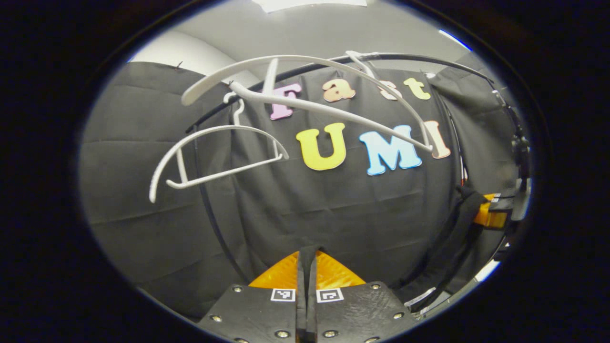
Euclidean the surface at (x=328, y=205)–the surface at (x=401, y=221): 49.5 centimeters
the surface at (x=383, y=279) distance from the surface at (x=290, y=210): 96.2 centimeters
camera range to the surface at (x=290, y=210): 93.4 centimeters
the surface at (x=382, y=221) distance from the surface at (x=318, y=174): 52.0 centimeters
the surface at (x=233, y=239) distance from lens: 81.9 centimeters
